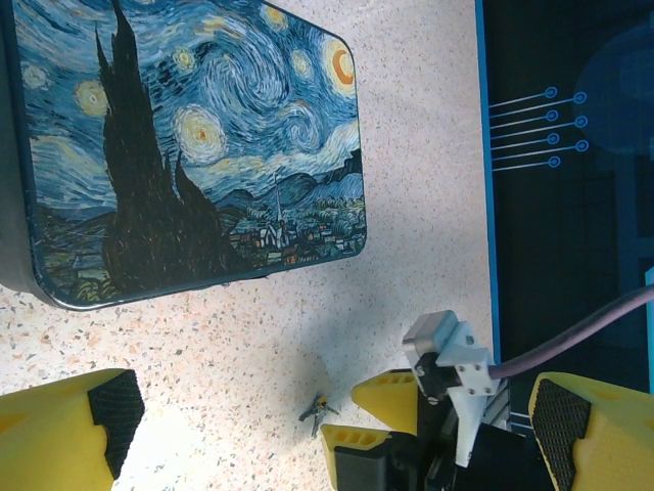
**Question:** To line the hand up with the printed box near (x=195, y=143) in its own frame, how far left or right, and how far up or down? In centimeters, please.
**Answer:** Go 5.5 centimeters left and 3.7 centimeters up.

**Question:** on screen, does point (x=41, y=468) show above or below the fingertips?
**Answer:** In the camera image, point (x=41, y=468) is below the fingertips.

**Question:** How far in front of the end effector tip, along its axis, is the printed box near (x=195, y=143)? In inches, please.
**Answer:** 3.6 inches from the fingertips.

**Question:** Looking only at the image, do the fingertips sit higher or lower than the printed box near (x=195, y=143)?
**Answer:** The fingertips are lower in the image.

